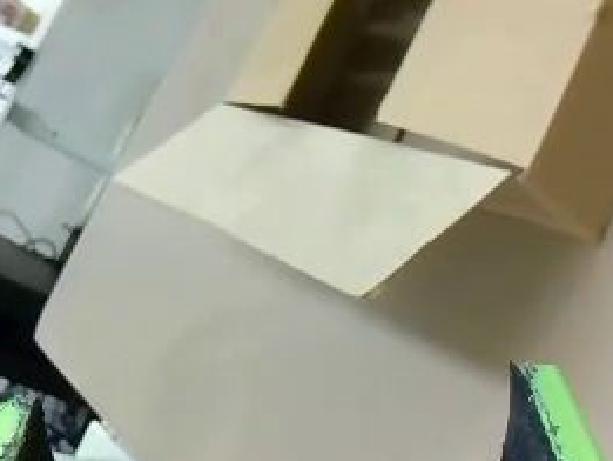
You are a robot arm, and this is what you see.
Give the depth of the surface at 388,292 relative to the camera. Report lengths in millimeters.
The surface at 388,292 sits about 663 millimeters away.
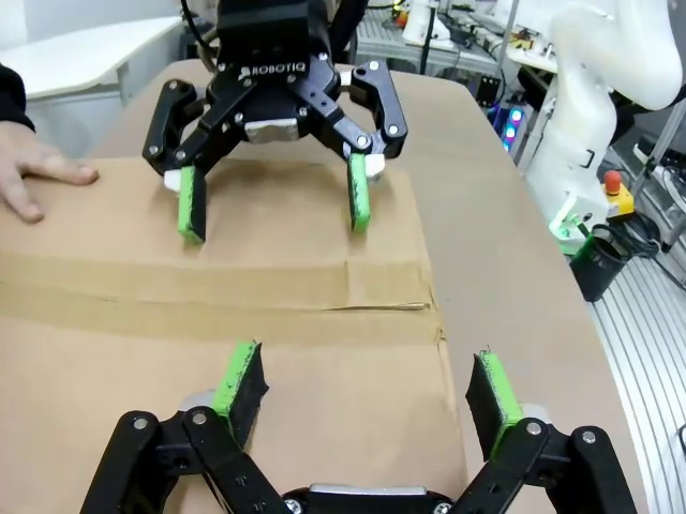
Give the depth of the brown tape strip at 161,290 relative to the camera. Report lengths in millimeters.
The brown tape strip at 161,290 sits about 170 millimeters away.
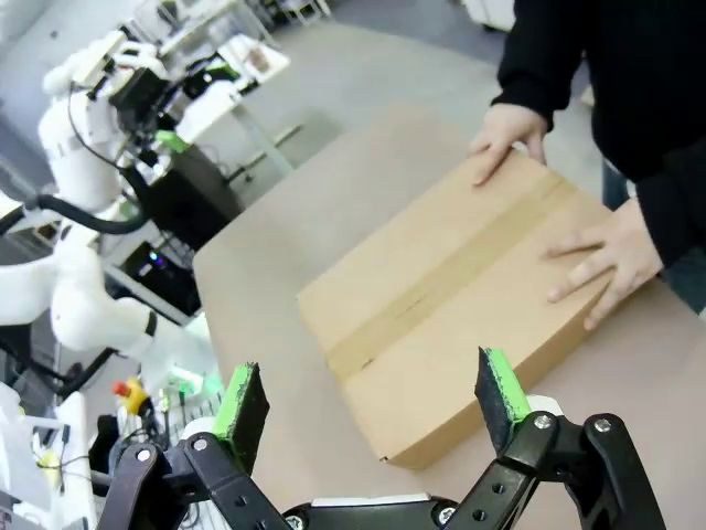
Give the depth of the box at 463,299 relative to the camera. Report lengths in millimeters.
The box at 463,299 sits about 399 millimeters away.
